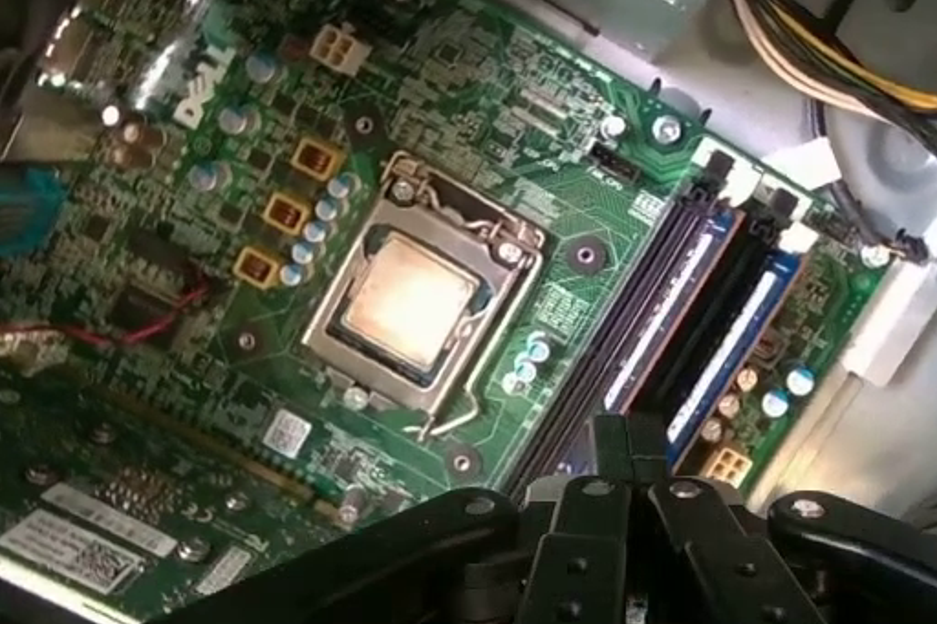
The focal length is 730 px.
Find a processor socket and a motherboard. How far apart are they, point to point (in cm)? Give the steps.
Processor socket: at (440, 269), depth ≈ 21.0 cm
Motherboard: at (374, 236), depth ≈ 21.0 cm
Difference in the image plane ≈ 2.2 cm
Depth difference = 21.0 − 21.0 = 0.0 cm
Straight-line distance = √(difference in the image plane² + depth difference²) = √(2.2² + 0.0²) = 2.2 cm
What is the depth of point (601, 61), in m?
0.215
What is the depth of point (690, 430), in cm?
19.7
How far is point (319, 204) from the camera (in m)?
0.206
